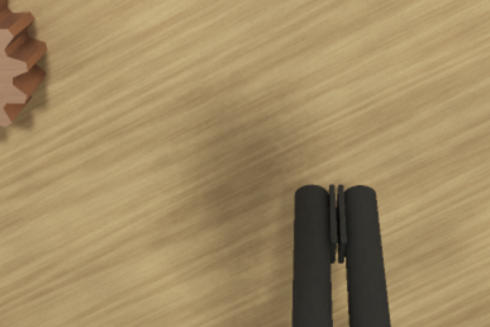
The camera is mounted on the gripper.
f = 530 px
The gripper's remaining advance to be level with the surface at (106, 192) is 20 mm.
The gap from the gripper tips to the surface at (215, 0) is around 69 mm.
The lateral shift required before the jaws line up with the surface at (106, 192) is 77 mm to the left.
